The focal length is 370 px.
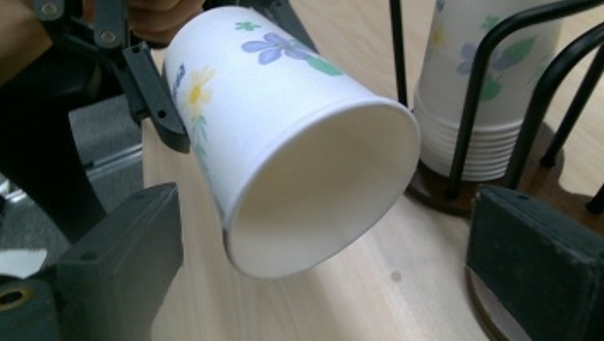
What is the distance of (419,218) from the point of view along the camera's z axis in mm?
239

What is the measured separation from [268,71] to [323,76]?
0.050 ft

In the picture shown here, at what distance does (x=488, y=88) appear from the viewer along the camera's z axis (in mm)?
189

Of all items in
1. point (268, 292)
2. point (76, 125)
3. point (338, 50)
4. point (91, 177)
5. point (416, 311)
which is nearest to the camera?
point (416, 311)

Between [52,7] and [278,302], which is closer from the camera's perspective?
[52,7]

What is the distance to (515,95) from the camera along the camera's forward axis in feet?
0.625

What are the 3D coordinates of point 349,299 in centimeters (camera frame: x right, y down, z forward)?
(2.7, 7.4, 21.3)

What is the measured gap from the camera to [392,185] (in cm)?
13.1

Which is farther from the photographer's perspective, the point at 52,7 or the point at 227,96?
the point at 52,7

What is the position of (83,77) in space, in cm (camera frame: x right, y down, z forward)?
(-21.1, -8.9, 35.3)

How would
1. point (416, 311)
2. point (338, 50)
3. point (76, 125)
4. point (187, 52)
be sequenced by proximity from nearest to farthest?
point (187, 52) < point (416, 311) < point (338, 50) < point (76, 125)

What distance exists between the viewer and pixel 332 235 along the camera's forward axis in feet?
0.451

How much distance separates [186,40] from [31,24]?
0.232 metres

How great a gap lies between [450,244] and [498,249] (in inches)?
5.87

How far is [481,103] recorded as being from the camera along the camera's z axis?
195 mm

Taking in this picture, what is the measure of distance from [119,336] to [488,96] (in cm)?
19.4

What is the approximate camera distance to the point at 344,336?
0.655ft

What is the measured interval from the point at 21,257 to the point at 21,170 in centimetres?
71.1

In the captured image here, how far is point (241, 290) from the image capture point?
0.748ft

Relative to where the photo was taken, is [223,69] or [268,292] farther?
[268,292]

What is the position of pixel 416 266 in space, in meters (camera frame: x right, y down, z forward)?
(0.067, 0.056, 0.219)

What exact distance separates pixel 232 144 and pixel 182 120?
0.140 ft

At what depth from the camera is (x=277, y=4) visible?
0.522ft
